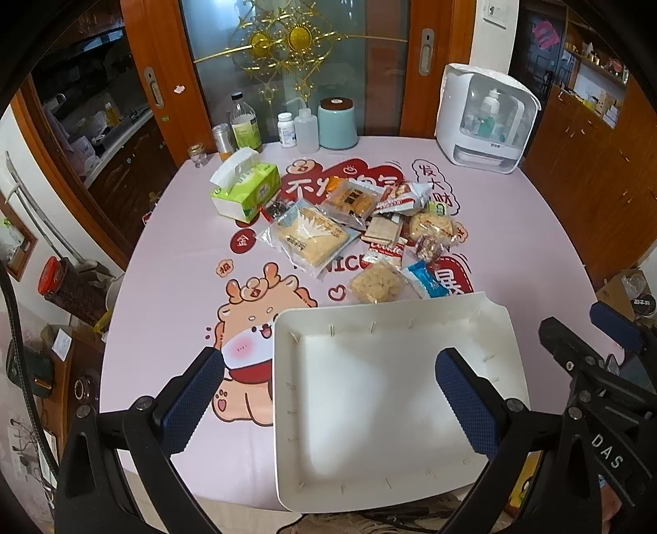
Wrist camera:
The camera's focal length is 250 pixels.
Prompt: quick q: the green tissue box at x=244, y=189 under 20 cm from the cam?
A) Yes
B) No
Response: B) No

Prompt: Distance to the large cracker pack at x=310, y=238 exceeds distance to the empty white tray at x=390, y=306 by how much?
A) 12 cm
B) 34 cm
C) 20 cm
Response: A) 12 cm

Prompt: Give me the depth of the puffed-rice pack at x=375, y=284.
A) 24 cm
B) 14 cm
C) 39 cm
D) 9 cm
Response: C) 39 cm

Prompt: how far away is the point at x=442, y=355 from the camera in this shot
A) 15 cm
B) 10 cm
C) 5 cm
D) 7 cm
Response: B) 10 cm

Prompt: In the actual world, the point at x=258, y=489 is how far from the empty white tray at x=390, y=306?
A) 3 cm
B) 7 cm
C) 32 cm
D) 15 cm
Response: C) 32 cm

